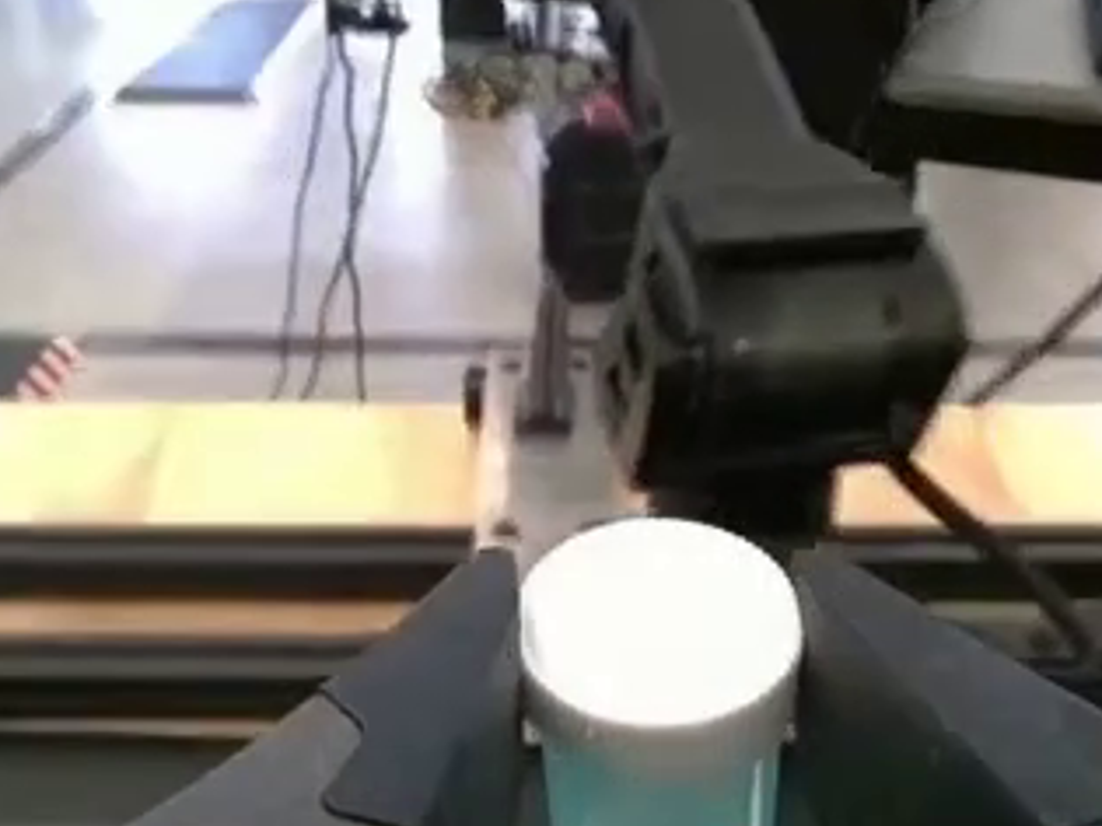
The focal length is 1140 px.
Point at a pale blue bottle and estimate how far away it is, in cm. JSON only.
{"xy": [648, 796], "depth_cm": 9.5}
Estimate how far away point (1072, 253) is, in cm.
248.6
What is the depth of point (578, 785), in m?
0.098
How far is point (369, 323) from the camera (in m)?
2.263
